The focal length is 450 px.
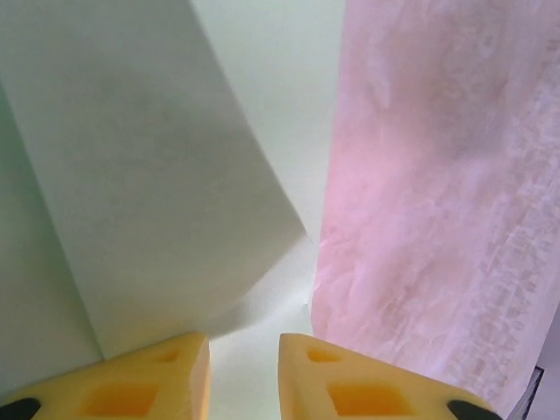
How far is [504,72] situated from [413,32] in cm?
7.4

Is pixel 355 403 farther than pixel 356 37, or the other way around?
pixel 356 37

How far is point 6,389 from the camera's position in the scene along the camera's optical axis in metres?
0.063

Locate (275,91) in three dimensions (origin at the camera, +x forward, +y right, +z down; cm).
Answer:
(8.1, -0.1, -2.2)

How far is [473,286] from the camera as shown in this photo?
0.777 ft

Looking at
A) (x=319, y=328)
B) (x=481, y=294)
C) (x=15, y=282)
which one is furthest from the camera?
(x=481, y=294)

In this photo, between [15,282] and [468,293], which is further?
[468,293]

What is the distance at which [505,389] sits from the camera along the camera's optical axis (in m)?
0.444

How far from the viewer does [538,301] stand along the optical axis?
1.363ft

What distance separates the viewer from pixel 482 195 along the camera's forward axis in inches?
7.80

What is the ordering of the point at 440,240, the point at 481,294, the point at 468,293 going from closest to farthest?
the point at 440,240
the point at 468,293
the point at 481,294

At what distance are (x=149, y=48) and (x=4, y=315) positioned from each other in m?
0.041

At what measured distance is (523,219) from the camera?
272 mm

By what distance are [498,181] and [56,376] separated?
19.6cm

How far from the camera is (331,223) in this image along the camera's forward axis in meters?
0.114

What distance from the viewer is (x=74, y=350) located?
2.72 inches

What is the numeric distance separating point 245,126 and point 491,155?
14.4cm

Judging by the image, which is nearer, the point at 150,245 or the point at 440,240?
the point at 150,245

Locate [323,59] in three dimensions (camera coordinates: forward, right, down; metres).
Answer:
(0.090, 0.008, -0.030)

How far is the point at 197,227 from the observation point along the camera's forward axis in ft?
0.256

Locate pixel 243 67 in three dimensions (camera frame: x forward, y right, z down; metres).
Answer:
(0.074, -0.006, -0.024)

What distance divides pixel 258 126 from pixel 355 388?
0.152 ft

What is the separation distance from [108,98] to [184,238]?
1.11 inches
